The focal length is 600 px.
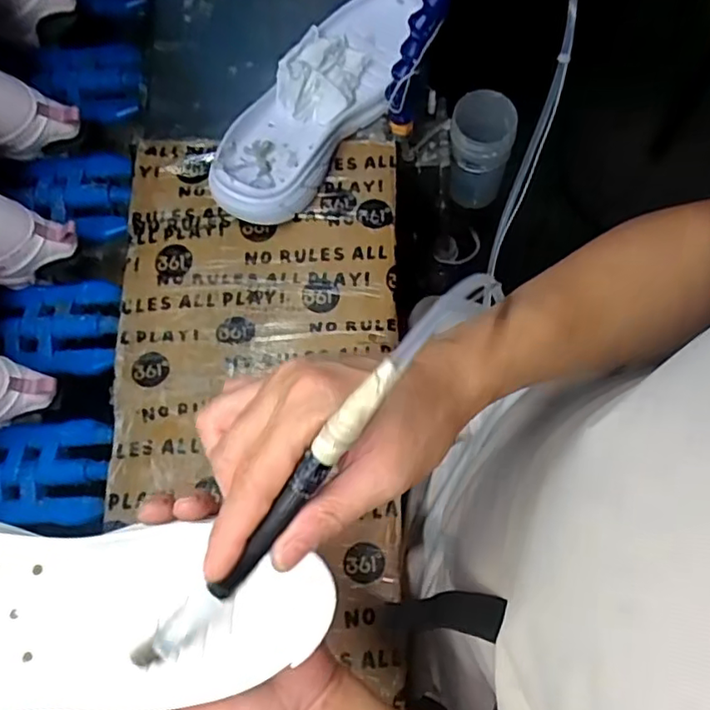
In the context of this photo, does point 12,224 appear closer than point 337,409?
No

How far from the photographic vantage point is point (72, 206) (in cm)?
64.9

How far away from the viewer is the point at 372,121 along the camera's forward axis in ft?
1.987

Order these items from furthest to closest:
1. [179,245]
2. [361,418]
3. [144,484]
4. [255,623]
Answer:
1. [179,245]
2. [144,484]
3. [255,623]
4. [361,418]

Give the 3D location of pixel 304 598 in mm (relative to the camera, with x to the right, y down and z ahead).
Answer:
(-26, 129, 311)

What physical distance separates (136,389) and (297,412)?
33.9 cm

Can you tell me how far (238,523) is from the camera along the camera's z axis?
25.3 cm

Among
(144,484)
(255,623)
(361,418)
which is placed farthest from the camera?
(144,484)

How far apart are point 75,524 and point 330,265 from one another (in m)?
0.321

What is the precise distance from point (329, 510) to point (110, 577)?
0.120 meters

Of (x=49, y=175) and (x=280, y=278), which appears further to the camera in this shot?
(x=49, y=175)

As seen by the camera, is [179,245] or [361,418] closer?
[361,418]

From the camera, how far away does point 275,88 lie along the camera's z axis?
59.8 centimetres

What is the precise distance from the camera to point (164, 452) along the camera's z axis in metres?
0.527

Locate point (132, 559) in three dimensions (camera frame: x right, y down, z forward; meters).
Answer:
(-0.107, 0.100, 0.299)

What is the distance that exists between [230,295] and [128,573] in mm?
312

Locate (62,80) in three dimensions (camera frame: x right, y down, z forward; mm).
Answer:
(-307, -290, 708)

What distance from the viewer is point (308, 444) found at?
0.252 meters

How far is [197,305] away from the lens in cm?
56.7

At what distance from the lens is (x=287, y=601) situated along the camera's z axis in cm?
31.0

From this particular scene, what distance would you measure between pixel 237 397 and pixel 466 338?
11.7cm

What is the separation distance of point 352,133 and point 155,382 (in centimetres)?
30.1

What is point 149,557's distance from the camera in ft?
0.985
